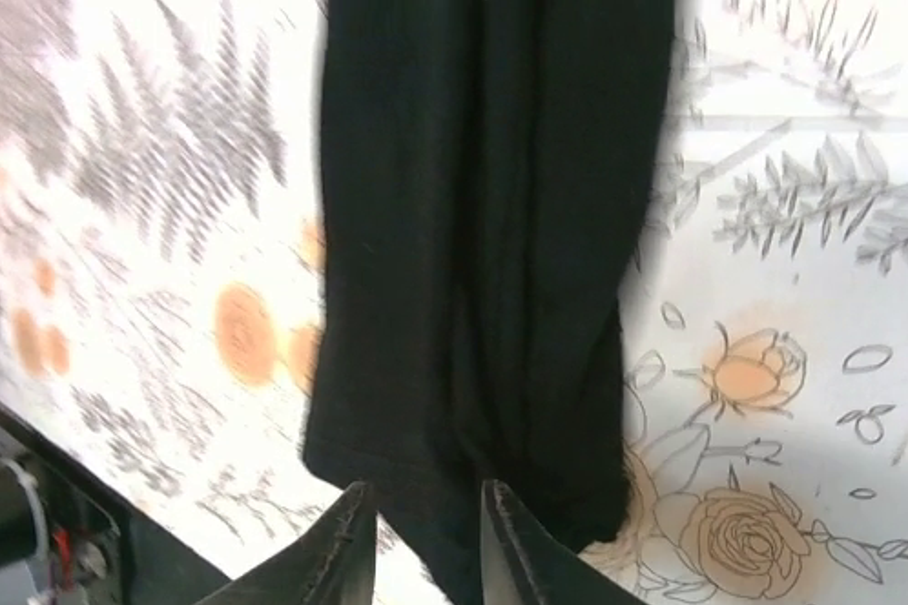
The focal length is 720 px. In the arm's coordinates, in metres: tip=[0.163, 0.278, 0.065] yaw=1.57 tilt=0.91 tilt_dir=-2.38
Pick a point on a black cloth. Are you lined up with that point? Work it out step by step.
Black cloth: pixel (493, 123)
Where the gripper would land if lowered vertically: (538, 453)
Offset right in the picture ≈ -0.012 m
Offset up in the picture ≈ 0.078 m
Picture right, in the arm's axes = (cos(yaw), sin(yaw)) = (cos(1.57), sin(1.57)) = (0.001, 1.000)
Picture up, in the arm's axes = (-sin(yaw), cos(yaw)) = (-1.000, 0.001)
Move = offset right * picture right + offset up * picture up = -0.012 * (0.001, 1.000) + 0.078 * (-1.000, 0.001) = (-0.078, -0.012) m
Target = tip + move = (0.163, 0.278) + (-0.078, -0.012) = (0.085, 0.266) m
Distance to move = sqrt((-0.078)^2 + (-0.012)^2) = 0.079 m
Lined up (within 0.02 m)? 0.079 >= 0.02, so no
